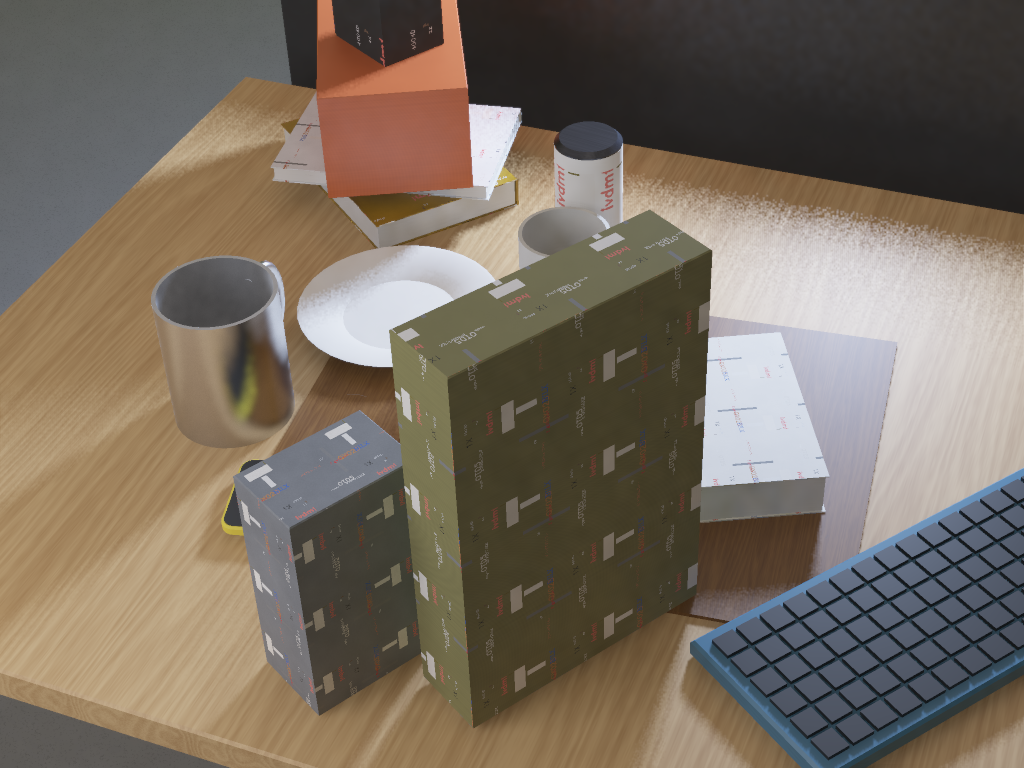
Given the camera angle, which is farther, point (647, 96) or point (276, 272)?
point (647, 96)

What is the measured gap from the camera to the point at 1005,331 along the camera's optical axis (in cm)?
134.0

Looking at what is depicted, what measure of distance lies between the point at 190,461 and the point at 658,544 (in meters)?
0.374

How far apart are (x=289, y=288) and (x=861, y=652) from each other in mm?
583

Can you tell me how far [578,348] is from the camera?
3.048ft

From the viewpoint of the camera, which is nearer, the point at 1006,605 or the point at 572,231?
the point at 1006,605

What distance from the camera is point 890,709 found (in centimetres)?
103.3

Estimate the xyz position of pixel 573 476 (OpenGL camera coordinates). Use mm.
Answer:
(35, -53, -984)

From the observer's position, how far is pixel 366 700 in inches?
42.29

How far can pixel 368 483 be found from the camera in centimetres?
99.1

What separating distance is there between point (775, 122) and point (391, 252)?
0.422m

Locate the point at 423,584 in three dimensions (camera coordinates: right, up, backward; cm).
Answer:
(-5.2, -11.8, -102.0)

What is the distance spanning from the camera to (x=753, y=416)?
3.990 ft

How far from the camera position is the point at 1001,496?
1172mm

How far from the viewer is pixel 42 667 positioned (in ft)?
3.625

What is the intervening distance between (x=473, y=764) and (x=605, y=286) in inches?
12.05

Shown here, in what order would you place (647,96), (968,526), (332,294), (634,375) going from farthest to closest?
(647,96), (332,294), (968,526), (634,375)
